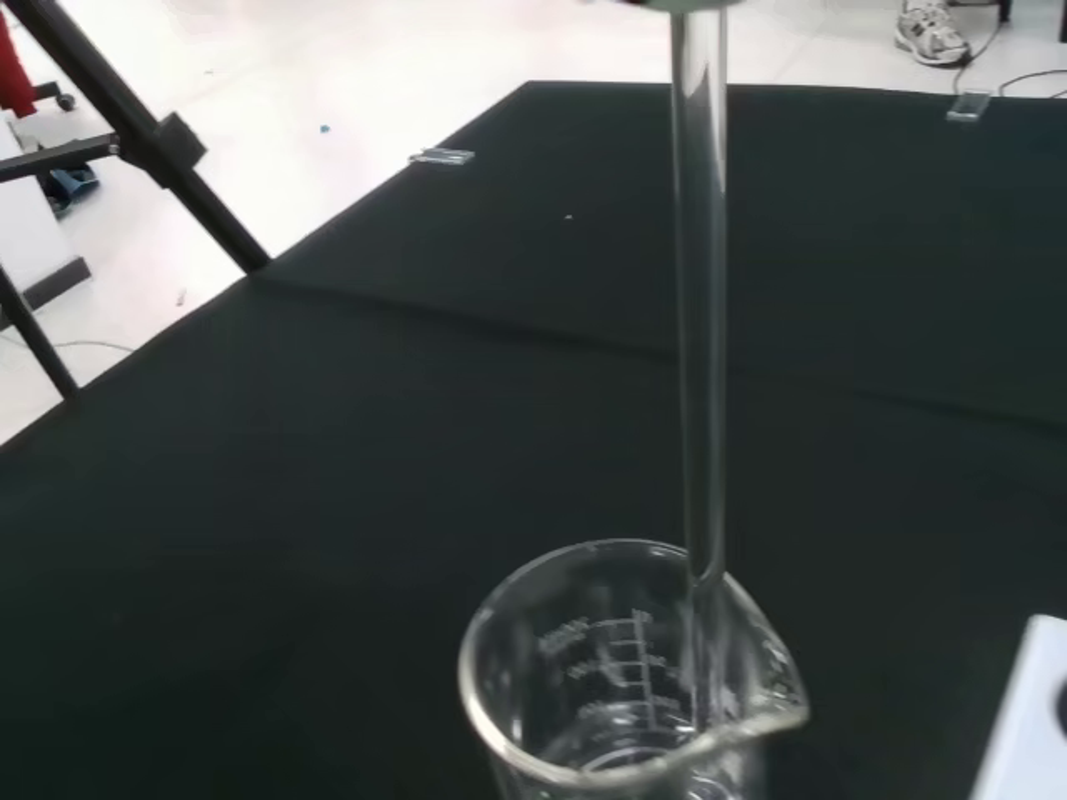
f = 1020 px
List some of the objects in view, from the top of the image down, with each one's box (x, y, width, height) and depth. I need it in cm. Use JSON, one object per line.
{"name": "white sneaker", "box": [895, 0, 75, 67], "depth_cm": 266.7}
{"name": "black tripod", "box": [0, 0, 270, 398], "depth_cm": 60.6}
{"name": "clear glass beaker", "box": [458, 540, 351, 260], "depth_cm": 26.7}

